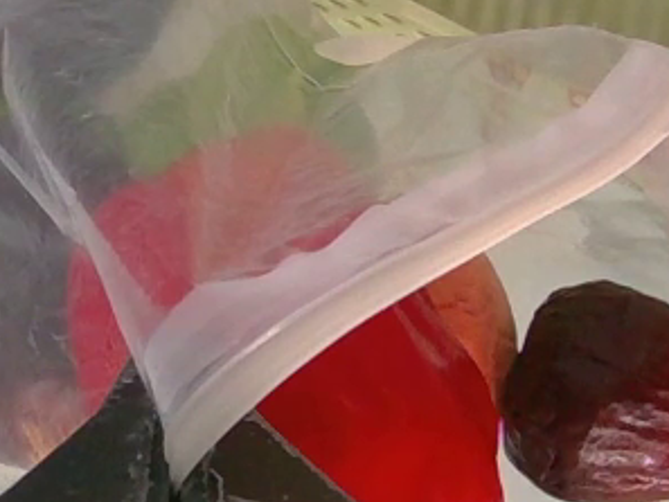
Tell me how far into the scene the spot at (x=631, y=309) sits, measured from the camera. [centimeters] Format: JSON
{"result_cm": 22.6}
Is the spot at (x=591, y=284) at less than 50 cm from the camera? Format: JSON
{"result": true}
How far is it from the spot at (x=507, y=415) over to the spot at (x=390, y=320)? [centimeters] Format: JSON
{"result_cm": 6.2}
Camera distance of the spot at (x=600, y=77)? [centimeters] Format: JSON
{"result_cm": 15.3}
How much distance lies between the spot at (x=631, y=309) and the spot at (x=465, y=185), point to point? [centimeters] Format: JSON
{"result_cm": 11.2}
